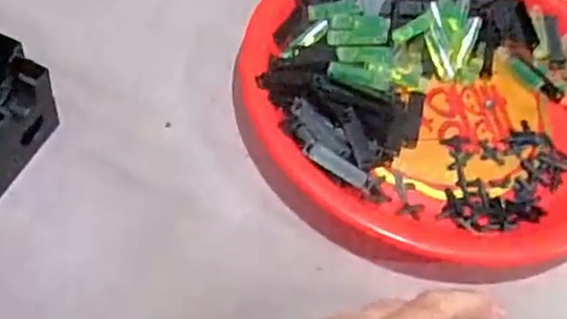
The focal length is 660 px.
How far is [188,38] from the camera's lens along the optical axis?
47.9 centimetres

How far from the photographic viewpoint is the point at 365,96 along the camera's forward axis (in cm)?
43.7

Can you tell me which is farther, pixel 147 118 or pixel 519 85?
pixel 519 85

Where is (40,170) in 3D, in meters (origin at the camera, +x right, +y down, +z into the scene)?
(-0.150, 0.007, 0.397)

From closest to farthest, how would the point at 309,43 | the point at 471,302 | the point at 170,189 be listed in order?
the point at 471,302, the point at 170,189, the point at 309,43

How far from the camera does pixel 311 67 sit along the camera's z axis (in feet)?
1.440

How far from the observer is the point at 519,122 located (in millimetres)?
464

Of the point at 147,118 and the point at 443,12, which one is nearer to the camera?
the point at 147,118

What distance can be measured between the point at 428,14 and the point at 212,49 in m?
0.158

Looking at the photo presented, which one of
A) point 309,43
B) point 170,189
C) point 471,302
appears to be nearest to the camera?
point 471,302

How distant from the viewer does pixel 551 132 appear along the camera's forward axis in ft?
1.541

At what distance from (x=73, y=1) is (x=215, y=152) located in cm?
16.4

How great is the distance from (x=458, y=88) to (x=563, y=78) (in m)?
0.076

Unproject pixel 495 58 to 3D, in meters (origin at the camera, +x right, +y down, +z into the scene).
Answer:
(0.150, -0.073, 0.486)

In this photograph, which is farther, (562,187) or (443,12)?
(443,12)

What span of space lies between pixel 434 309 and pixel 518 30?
253 mm

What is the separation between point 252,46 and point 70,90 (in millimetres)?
126

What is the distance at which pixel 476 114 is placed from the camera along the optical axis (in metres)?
0.463

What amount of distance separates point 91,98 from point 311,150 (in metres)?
0.148

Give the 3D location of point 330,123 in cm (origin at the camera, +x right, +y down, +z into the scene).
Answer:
(2.9, -2.3, 41.9)

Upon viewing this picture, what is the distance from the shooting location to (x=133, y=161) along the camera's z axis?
0.409 m

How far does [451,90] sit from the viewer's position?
469 millimetres

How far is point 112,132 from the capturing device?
1.361ft
